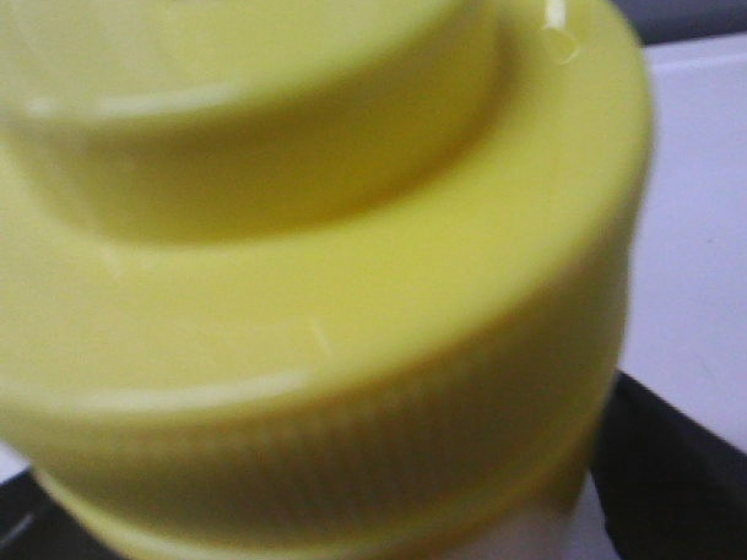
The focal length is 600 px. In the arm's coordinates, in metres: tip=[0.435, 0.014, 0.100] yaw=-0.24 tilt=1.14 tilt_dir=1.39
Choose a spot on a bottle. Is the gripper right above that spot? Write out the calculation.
Bottle: at (317, 210)
Going straight down, the gripper lands at: (441, 557)
Gap right in the picture ≈ -0.037 m
Gap up in the picture ≈ 0.113 m
Picture right, in the arm's axes = (cos(yaw), sin(yaw)) = (cos(-0.24), sin(-0.24)) = (0.971, -0.238)
Picture up, in the arm's axes = (-sin(yaw), cos(yaw)) = (0.238, 0.971)
Move = gap right × picture right + gap up × picture up = -0.037 × (0.971, -0.238) + 0.113 × (0.238, 0.971) = (-0.009, 0.119) m
Goal = tip + move = (0.435, 0.014) + (-0.009, 0.119) = (0.426, 0.133) m
Distance to move = √((-0.009)² + 0.119²) = 0.119 m
Lined up (within 0.02 m)? 0.119 ≥ 0.02, so no
